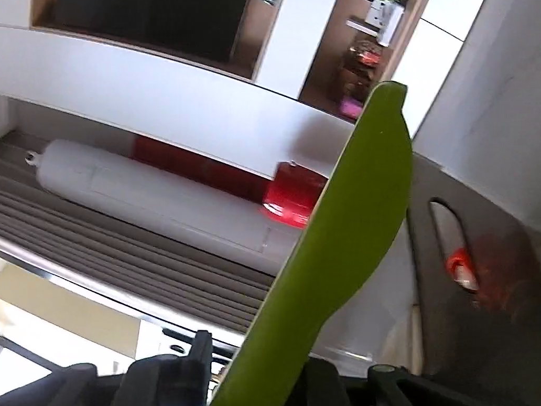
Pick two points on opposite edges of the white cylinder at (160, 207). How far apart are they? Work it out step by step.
Actual size ≈ 33.1 cm
Edges: (152, 232), (173, 174)
Size in the image = √((173 − 152)² + (232 − 174)²) = 62 px
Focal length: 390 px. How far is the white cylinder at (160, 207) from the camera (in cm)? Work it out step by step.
Distance from the camera = focal length × actual size / size in the image = 390 × 33.1 / 62 = 208.2 cm
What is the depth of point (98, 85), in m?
1.714
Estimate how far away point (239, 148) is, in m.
1.781
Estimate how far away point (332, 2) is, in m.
1.257
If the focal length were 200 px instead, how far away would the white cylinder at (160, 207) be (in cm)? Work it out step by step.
Distance from the camera = focal length × actual size / size in the image = 200 × 33.1 / 62 = 106.8 cm
